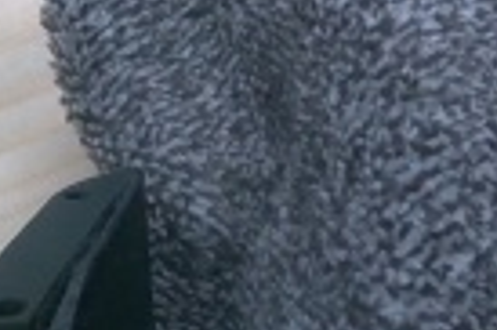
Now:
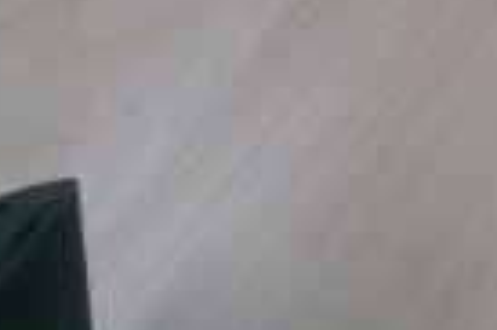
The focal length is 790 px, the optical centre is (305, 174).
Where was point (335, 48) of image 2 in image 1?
out of view
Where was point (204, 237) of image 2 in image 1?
out of view
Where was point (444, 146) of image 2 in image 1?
out of view
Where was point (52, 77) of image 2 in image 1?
out of view
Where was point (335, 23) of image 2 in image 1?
out of view
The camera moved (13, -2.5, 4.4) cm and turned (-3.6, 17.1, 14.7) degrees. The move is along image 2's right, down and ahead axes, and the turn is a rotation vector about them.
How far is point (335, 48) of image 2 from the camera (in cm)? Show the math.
Match in image 1: out of view, so can't triangulate
Depth: about 16.7 cm
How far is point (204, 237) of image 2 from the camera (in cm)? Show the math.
Match in image 1: out of view, so can't triangulate
Depth: about 14.1 cm
